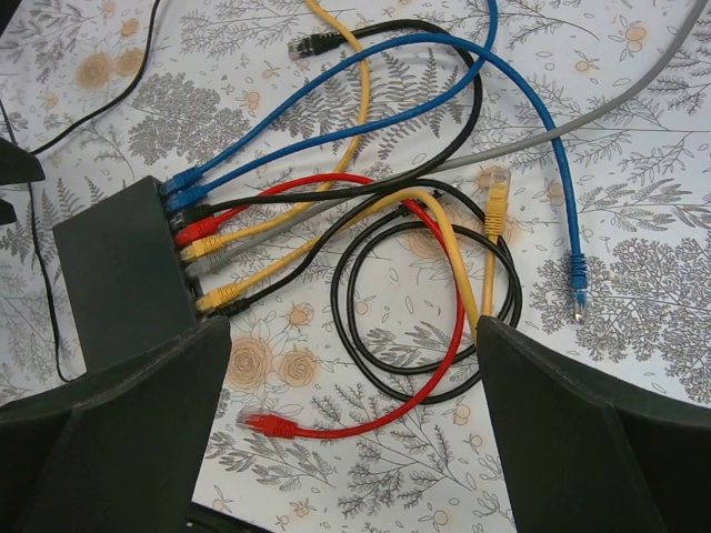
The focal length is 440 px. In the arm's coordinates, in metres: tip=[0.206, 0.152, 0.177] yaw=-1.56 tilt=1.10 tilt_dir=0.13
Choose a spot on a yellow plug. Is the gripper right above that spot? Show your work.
Yellow plug: at (497, 177)
Where the gripper would land: (408, 346)
Offset right in the picture ≈ 0.067 m
Offset up in the picture ≈ 0.120 m
Picture right, in the arm's axes = (cos(yaw), sin(yaw)) = (cos(-1.56), sin(-1.56)) = (0.011, -1.000)
Picture up, in the arm's axes = (-sin(yaw), cos(yaw)) = (1.000, 0.011)
Move = offset right × picture right + offset up × picture up = 0.067 × (0.011, -1.000) + 0.120 × (1.000, 0.011) = (0.121, -0.066) m
Target = tip + move = (0.206, 0.152) + (0.121, -0.066) = (0.327, 0.086) m
Length of the move = √(0.121² + (-0.066)²) = 0.138 m
Lined up (within 0.02 m)? 0.138 ≥ 0.02, so no
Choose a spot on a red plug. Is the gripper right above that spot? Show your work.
Red plug: at (203, 228)
Where the gripper would land: (408, 346)
Offset right in the picture ≈ -0.156 m
Offset up in the picture ≈ 0.092 m
Picture right, in the arm's axes = (cos(yaw), sin(yaw)) = (cos(-1.56), sin(-1.56)) = (0.011, -1.000)
Picture up, in the arm's axes = (-sin(yaw), cos(yaw)) = (1.000, 0.011)
Move = offset right × picture right + offset up × picture up = -0.156 × (0.011, -1.000) + 0.092 × (1.000, 0.011) = (0.090, 0.157) m
Target = tip + move = (0.206, 0.152) + (0.090, 0.157) = (0.296, 0.309) m
Length of the move = √(0.090² + 0.157²) = 0.181 m
Lined up (within 0.02 m)? 0.181 ≥ 0.02, so no
